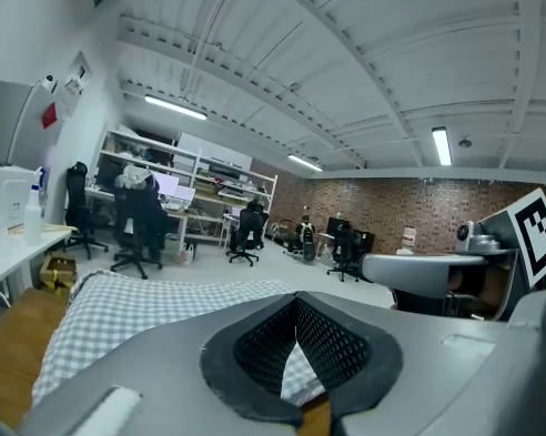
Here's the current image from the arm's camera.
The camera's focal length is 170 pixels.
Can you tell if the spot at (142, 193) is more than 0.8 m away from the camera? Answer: yes
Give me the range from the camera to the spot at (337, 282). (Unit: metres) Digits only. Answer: 2.96
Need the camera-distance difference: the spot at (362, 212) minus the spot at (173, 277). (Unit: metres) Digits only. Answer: 1.95
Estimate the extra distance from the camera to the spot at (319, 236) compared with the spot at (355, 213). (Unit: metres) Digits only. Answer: 0.68
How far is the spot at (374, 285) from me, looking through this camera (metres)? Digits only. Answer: 3.00
